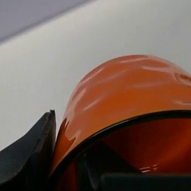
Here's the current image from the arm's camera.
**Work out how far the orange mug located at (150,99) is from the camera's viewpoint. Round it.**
10 centimeters

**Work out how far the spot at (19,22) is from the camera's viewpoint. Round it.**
48 centimeters

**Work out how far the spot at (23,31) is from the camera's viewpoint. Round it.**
51 centimeters

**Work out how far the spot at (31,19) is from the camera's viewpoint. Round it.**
49 centimeters

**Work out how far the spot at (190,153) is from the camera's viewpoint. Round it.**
15 centimeters

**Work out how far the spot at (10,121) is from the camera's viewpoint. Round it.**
46 centimeters

